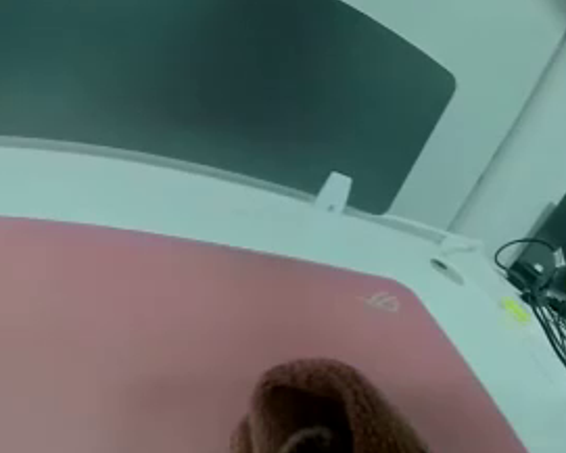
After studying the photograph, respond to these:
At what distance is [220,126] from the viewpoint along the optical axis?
400 millimetres

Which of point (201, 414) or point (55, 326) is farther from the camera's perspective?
point (55, 326)

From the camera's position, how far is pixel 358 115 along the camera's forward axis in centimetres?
42.7

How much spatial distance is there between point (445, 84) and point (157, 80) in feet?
1.19

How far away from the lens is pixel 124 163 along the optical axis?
0.38 m

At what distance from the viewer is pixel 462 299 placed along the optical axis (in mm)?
384

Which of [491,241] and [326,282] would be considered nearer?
[326,282]

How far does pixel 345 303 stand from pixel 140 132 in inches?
12.12

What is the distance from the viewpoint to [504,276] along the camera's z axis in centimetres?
47.1

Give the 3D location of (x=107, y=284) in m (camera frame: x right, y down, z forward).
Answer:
(-0.112, 0.031, 0.192)

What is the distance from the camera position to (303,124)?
1.377ft

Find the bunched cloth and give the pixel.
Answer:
[337, 431]

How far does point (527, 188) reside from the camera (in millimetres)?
709

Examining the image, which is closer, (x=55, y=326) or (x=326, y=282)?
(x=55, y=326)

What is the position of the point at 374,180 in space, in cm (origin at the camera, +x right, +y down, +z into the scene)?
(13.4, -7.3, 47.9)

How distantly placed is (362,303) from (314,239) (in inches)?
4.59

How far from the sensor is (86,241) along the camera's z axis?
0.748 feet

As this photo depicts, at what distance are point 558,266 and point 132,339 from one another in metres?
0.62
